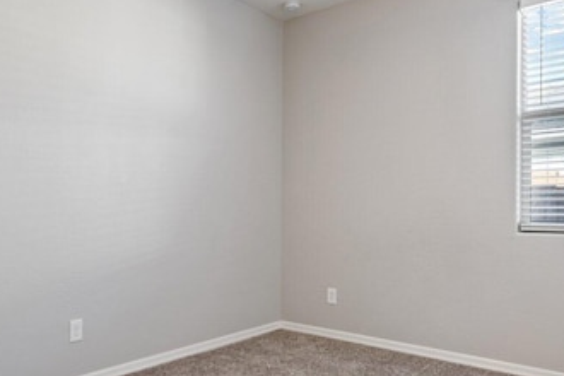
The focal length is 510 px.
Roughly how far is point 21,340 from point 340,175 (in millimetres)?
2483

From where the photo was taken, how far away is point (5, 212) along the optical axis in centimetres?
240

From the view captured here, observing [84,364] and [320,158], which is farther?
[320,158]

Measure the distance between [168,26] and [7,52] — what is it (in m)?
1.16

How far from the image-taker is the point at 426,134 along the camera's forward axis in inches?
141

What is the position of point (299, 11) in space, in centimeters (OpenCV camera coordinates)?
(12, -139, 410)

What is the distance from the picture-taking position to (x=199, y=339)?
3.48 m

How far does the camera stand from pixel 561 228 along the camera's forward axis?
3.13m

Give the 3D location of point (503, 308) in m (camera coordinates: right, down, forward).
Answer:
(1.35, 0.75, 3.26)

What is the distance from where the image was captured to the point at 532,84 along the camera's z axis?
10.7 feet

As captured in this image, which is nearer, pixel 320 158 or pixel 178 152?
pixel 178 152

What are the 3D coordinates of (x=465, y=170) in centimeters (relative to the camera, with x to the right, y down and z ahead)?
(117, -11, 342)

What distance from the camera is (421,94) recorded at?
142 inches

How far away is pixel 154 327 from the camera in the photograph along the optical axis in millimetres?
3163

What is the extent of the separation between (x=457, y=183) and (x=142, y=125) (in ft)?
6.79

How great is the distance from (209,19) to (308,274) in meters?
2.09

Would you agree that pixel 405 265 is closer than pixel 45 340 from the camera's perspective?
No

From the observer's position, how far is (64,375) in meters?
2.63

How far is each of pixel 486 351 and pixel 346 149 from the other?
1.67 m

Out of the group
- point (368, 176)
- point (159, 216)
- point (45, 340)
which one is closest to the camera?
point (45, 340)

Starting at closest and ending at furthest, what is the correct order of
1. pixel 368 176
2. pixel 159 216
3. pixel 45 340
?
pixel 45 340, pixel 159 216, pixel 368 176

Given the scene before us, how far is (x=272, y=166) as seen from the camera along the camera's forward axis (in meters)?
4.19

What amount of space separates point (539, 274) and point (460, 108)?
113 centimetres
